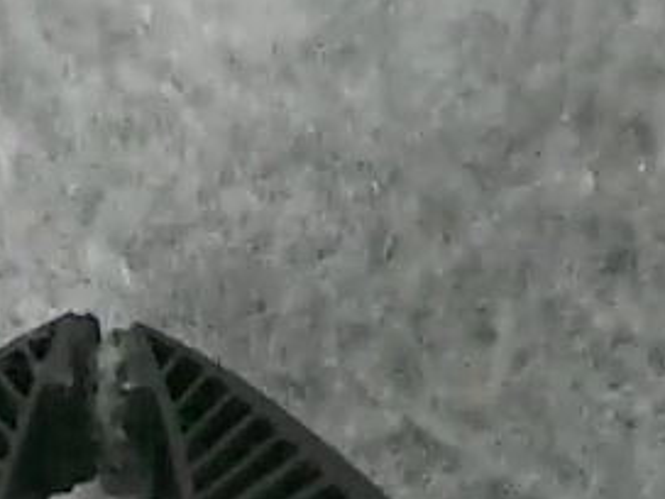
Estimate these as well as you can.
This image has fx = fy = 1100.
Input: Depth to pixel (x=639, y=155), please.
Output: 16.6 cm.
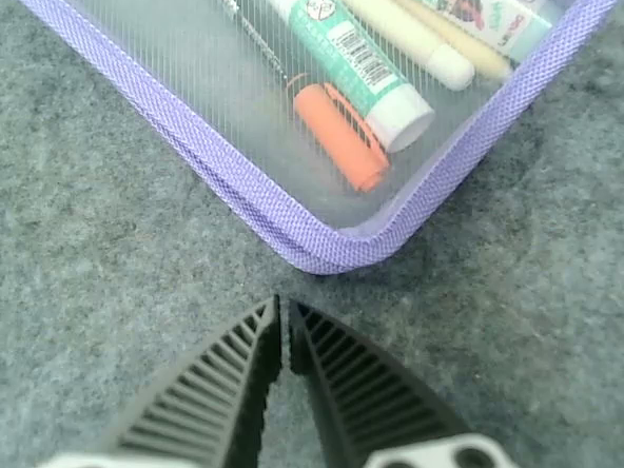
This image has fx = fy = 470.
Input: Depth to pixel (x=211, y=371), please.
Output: 10.0 cm.
